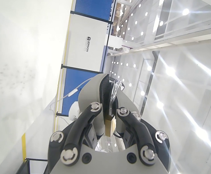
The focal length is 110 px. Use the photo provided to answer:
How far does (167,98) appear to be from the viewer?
14.056 ft

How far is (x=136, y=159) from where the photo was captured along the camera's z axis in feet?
0.199

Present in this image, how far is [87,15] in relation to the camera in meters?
2.562

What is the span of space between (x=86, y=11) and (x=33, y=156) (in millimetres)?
3406

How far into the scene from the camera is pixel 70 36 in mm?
2686

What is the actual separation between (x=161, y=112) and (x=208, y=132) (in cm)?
173.9

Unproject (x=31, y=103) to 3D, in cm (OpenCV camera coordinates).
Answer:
(-24.2, 5.3, 35.8)

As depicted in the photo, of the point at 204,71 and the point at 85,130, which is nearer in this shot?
the point at 85,130

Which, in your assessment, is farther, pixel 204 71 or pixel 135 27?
pixel 135 27

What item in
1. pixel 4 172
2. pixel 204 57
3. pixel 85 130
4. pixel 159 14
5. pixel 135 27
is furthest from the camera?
pixel 135 27

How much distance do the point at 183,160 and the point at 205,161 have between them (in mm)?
747

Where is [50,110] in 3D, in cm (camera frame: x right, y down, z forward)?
(-139.0, 59.3, 277.7)

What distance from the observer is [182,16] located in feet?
11.502

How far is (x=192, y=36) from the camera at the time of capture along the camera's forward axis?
3.183m

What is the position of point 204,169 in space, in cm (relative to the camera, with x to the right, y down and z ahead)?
(308.6, 261.6, 293.4)

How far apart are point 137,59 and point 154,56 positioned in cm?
124.6

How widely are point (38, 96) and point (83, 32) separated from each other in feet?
8.825

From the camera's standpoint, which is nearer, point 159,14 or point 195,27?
point 195,27

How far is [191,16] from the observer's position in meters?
3.230

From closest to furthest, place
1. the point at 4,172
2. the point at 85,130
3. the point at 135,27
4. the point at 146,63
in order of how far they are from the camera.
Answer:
the point at 85,130 < the point at 4,172 < the point at 146,63 < the point at 135,27

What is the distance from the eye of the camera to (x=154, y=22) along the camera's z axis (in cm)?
455.7

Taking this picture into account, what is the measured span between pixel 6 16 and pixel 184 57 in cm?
487.8

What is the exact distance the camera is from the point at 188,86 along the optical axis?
3600 millimetres
